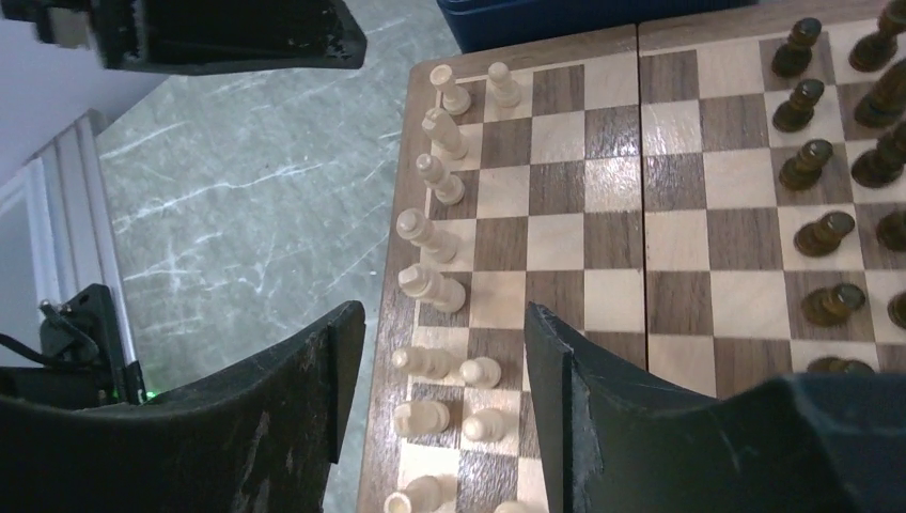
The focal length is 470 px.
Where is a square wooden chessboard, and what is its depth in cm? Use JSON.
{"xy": [624, 221], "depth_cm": 23.5}
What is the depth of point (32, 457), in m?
0.04
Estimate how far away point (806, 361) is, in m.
0.19
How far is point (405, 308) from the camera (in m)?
0.26
